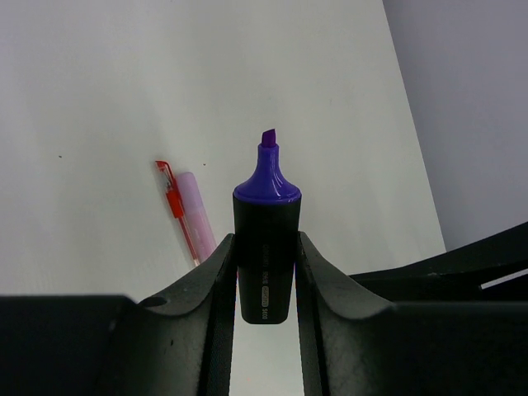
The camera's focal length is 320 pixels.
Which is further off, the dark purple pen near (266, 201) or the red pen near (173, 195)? The red pen.
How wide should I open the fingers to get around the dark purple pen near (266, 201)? 2.6 cm.
